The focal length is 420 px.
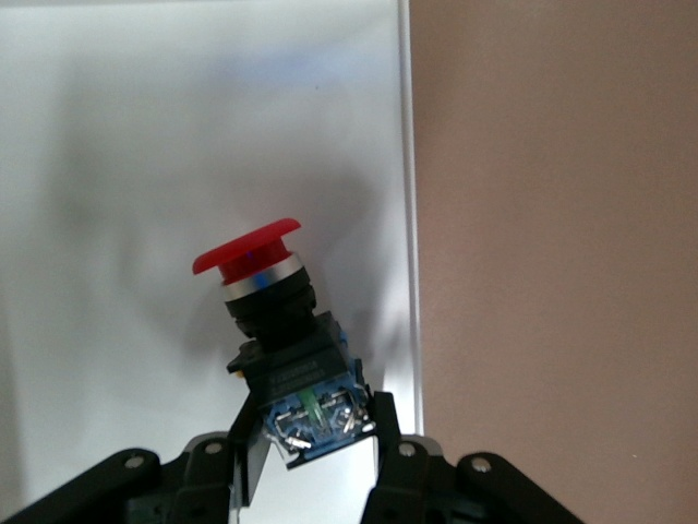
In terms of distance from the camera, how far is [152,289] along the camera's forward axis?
0.568 feet

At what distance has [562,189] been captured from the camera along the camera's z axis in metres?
0.312

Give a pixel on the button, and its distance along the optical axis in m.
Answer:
[278,338], 0.141 m

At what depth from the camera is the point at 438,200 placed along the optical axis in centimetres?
31.2

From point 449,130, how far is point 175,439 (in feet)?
0.856

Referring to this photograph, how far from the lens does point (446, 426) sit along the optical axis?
32.7 cm

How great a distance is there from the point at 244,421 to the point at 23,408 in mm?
111

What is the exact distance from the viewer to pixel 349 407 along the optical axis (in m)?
0.139

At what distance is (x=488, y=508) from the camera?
0.097 m

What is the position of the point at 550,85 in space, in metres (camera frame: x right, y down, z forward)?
(0.145, -0.130, 0.305)

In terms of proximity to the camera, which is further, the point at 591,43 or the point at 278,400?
the point at 591,43

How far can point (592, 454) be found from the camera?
32.8 centimetres

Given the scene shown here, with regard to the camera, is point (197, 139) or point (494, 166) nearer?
point (197, 139)

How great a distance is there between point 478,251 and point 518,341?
7.6cm

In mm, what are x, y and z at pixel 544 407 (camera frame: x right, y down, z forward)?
(150, 112, 325)

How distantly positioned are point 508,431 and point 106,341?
11.37 inches

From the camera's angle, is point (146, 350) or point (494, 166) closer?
point (146, 350)

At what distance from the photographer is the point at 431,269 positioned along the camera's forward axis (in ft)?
1.039
